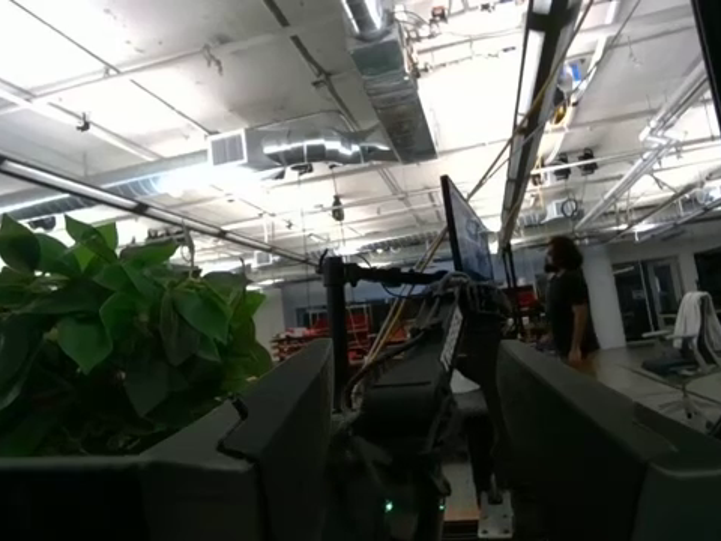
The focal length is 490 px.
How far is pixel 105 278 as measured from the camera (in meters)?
0.27

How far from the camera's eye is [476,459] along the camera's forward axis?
938 millimetres

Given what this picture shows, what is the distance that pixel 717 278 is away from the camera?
15.917 ft

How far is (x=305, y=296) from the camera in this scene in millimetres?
5361

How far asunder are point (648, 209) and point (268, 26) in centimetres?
428.8

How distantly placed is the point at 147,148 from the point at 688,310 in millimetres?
5134

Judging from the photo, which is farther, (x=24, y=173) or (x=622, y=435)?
(x=24, y=173)

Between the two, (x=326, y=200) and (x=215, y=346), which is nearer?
(x=215, y=346)

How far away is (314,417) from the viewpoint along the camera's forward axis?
0.277 ft

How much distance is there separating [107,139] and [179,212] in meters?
1.23

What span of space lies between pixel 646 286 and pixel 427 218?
243.7 cm

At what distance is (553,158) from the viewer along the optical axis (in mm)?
4989

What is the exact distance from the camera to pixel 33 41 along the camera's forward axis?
2.82 metres

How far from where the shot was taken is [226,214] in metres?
5.22

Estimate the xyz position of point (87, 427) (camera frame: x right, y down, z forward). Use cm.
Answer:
(-14.6, 8.4, 26.1)

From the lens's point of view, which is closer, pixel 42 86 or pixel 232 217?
pixel 42 86

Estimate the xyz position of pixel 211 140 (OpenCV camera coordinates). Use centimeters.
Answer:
(-117.0, -101.8, 384.1)

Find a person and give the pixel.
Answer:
(567,302)
